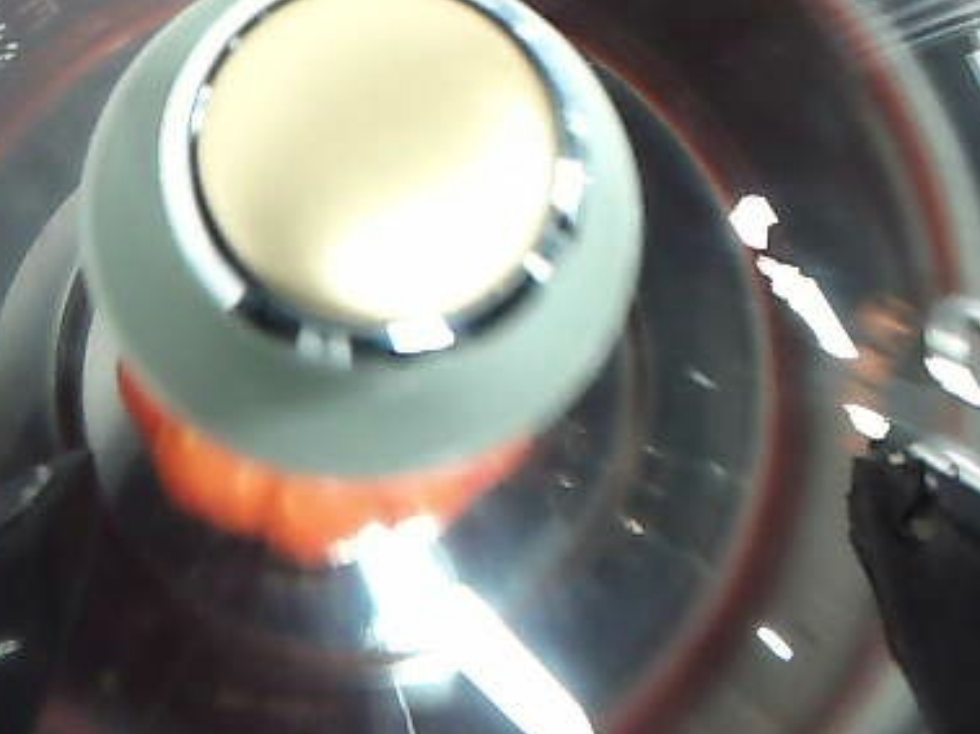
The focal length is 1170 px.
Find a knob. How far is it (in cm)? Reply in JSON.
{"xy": [364, 208], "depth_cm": 13.2}
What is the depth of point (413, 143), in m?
0.134
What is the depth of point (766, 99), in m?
0.239
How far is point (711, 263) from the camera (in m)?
0.266
